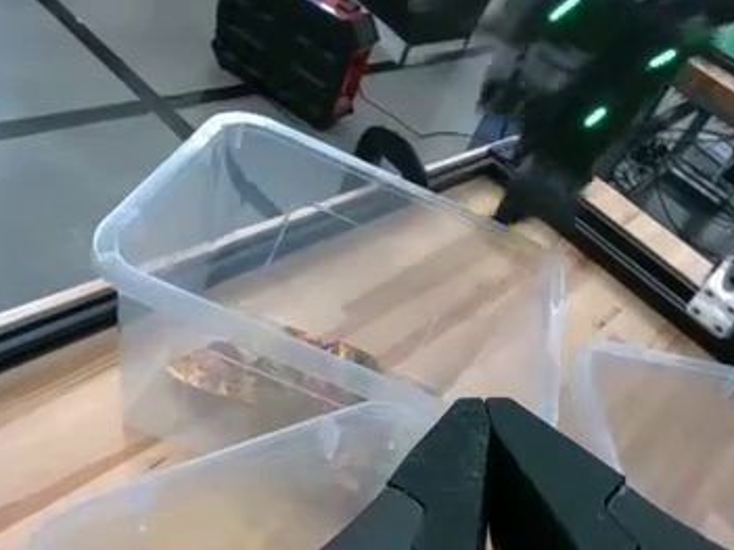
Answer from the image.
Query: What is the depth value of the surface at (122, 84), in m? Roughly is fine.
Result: 2.4 m
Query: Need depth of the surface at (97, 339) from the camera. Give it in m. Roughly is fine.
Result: 0.5 m
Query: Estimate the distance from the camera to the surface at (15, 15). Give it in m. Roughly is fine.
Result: 2.5 m
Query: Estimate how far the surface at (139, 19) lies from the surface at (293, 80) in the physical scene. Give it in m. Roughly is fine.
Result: 0.7 m
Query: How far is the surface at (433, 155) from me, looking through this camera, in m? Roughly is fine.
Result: 2.7 m
